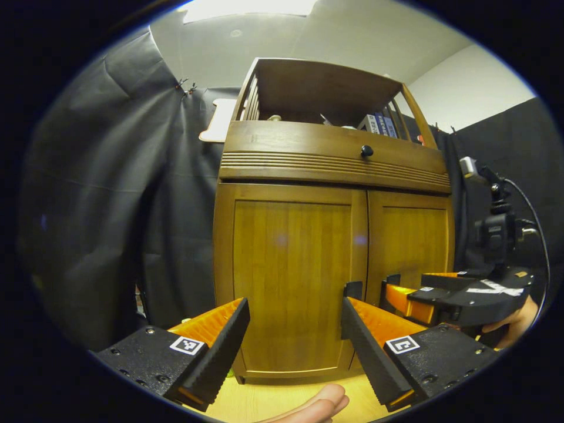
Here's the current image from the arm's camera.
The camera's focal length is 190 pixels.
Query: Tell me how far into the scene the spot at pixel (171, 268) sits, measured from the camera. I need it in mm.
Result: About 602 mm.
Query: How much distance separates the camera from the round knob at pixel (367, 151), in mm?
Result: About 309 mm.
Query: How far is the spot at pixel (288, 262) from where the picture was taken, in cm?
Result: About 28.4 cm.
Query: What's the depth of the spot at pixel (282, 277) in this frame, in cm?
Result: About 28.0 cm.
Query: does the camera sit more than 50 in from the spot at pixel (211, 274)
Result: No.
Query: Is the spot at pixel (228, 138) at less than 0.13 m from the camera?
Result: No.
